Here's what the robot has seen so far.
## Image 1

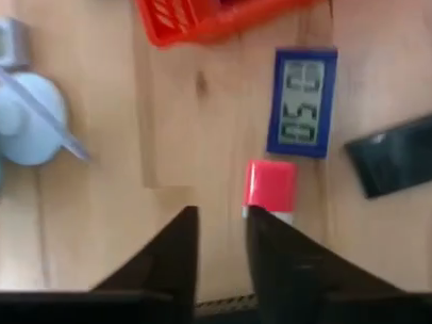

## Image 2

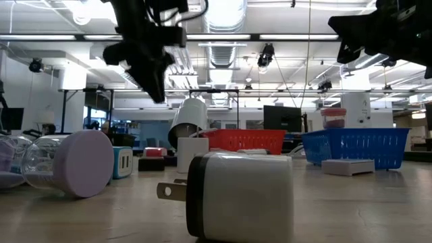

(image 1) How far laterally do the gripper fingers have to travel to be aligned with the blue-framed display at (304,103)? right by 5.3 cm
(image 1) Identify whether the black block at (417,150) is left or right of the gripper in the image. right
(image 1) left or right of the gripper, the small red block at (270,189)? right
